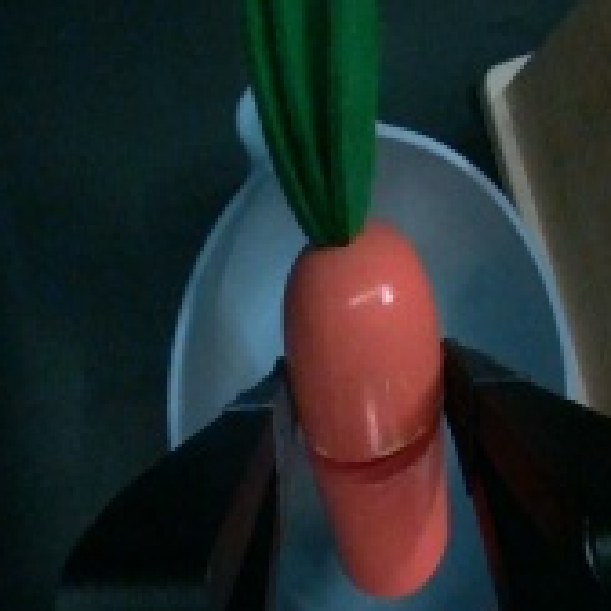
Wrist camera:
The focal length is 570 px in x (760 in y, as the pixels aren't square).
Distance of the spot at pixel [140, 281] from the lens? Roughly is fine. Spell it out.
twenty-four centimetres
camera to the spot at pixel [147, 118] distance pls
Roughly is fine. Spell it out.
twenty-five centimetres
Please report the distance between the lens and the spot at pixel [180, 103]. Roughly is fine. Spell it out.
twenty-five centimetres
Which one is farther, camera-wise: the spot at pixel [416, 60] or the spot at pixel [92, 583]?
the spot at pixel [416, 60]
depth of the spot at pixel [121, 358]
Roughly is fine. Spell it out.
twenty-four centimetres
So is the spot at pixel [158, 34] further from the camera than 53 centimetres, would you say? (Y/N)
N
How far is the spot at pixel [180, 103] located from the spot at pixel [121, 358]? Roughly is fine. Spell it out.
eight centimetres
